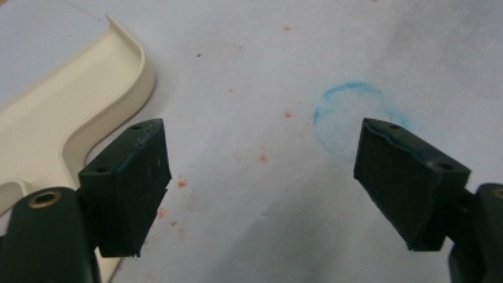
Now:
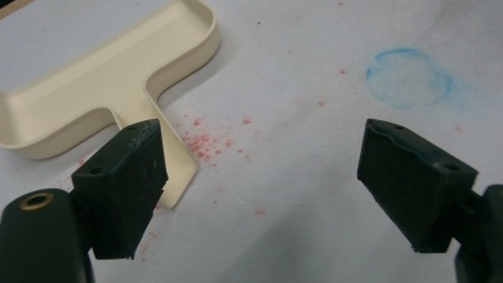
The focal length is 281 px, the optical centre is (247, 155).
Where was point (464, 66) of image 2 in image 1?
[421, 104]
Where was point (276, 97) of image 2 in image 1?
[215, 151]
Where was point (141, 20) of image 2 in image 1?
[72, 55]
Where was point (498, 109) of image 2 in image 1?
[458, 159]
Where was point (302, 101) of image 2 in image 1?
[243, 155]
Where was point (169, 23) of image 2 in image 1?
[102, 59]
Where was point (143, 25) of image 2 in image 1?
[75, 62]
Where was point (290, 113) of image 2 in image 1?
[230, 171]
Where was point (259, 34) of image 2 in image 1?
[199, 69]
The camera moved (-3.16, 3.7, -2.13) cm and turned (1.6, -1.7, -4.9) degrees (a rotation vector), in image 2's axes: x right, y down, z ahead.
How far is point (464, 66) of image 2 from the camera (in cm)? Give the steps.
Match in image 1: (421, 104)
Lens distortion: small
With the camera's turn undone = (421, 104) rotated by (-1.6, 1.7, 4.9) degrees = (435, 127)
Disparity in y = 127 − 66 = 61 px
Pixels from centre = 127 − 155 = -28 px
Depth = (focal length × move down − pixels from centre × move ahead) / disparity = (281 × 3.7 − (-28) × (-2.13)) / 61 = (1039.7 − 59.64) / 61 = 980.06 / 61 = 16.1 cm
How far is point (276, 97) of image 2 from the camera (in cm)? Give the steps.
Match in image 1: (215, 151)
Lens distortion: small
With the camera's turn undone = (215, 151) rotated by (-1.6, 1.7, 4.9) degrees = (224, 156)
Disparity in y = 156 − 97 = 59 px
Pixels from centre = 156 − 155 = 1 px
Depth = (focal length × move down − pixels from centre × move ahead) / disparity = (281 × 3.7 − 1 × (-2.13)) / 59 = (1039.7 − (-2.13)) / 59 = 1041.83 / 59 = 17.7 cm
